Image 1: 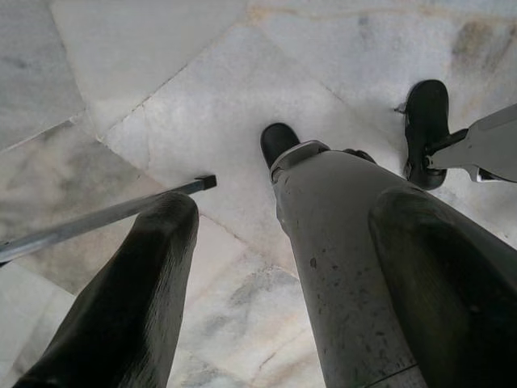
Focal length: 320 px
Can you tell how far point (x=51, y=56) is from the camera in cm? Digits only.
51.4
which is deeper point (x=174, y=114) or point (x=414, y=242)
point (x=174, y=114)
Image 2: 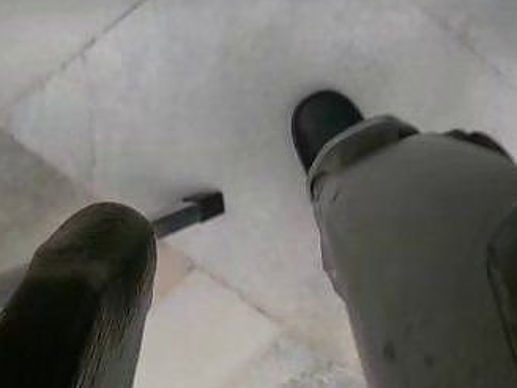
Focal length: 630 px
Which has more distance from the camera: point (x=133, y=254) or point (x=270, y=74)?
point (x=270, y=74)
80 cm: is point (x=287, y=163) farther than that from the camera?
No.
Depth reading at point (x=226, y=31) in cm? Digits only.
54.5
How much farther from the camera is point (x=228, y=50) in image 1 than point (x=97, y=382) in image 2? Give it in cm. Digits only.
45.6
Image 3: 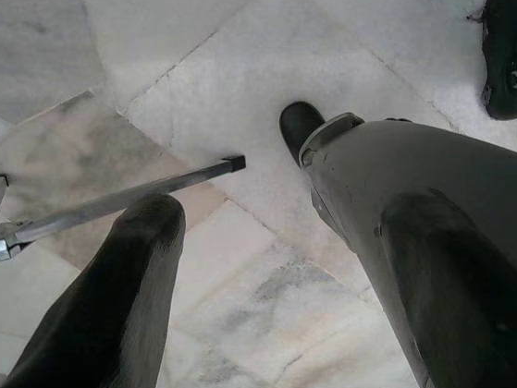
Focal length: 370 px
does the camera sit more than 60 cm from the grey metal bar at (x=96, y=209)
No.
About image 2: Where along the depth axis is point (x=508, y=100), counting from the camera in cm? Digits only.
56.3
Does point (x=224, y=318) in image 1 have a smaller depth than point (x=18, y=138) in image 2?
No.
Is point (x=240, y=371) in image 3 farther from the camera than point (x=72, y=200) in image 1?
Yes.
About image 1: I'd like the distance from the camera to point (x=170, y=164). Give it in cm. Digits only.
57.3
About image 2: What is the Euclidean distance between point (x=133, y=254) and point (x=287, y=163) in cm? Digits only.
48.9
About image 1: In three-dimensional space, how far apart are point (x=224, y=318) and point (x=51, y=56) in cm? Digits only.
56.4
